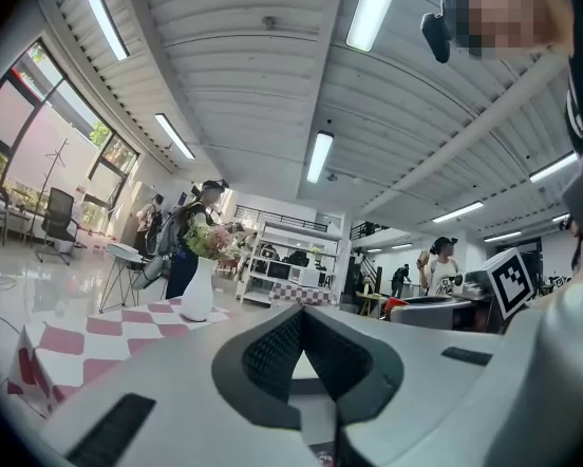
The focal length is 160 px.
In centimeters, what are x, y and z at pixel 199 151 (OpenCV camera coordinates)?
(-216.8, -184.7, 317.8)

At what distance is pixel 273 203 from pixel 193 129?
3.22 m

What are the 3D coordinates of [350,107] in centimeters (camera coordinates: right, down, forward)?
(69.6, -154.4, 153.5)

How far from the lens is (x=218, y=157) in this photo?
131.14 inches

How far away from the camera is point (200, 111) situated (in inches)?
79.69

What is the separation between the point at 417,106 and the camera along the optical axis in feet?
3.88

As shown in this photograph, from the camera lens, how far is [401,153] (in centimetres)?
198.3

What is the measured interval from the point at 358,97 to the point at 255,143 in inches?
75.36

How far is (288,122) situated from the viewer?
200.5 centimetres

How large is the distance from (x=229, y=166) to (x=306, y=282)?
323.4 cm

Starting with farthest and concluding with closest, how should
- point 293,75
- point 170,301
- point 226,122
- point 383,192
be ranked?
point 383,192
point 226,122
point 293,75
point 170,301

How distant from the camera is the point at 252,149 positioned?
2.83m

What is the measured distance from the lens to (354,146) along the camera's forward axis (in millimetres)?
2165

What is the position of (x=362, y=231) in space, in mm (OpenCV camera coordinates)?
(2513, -35, 5310)

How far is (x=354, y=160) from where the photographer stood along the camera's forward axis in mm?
2480

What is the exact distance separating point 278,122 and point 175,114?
1.98 metres

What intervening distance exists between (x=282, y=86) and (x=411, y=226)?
5020 millimetres

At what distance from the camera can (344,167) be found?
275.5 cm

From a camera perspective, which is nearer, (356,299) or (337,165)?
(337,165)

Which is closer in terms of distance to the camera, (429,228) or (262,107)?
(262,107)

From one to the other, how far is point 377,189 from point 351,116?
1.98 m

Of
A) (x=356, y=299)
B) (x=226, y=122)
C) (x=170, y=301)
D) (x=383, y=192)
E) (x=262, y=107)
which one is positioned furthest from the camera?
(x=356, y=299)

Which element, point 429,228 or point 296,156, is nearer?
point 296,156
